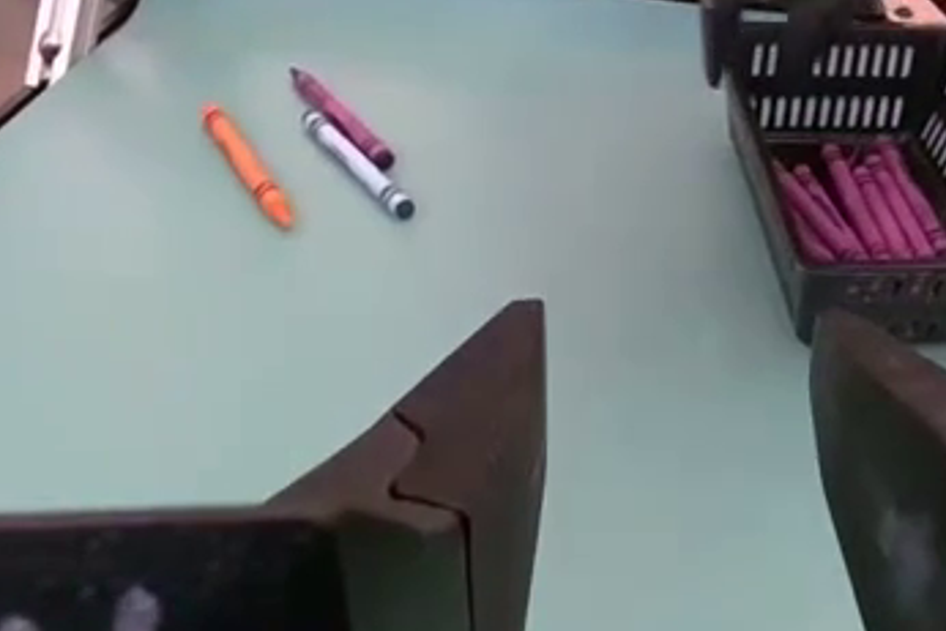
Question: Which appears later when sweeping across the photo from left to right, the purple wax crayon located at (848, 192) or the orange crayon located at (236, 148)?
Answer: the purple wax crayon

Question: To guide a person at the camera from the orange crayon located at (236, 148) to the purple wax crayon located at (848, 192), do I say go right or left?
Answer: right

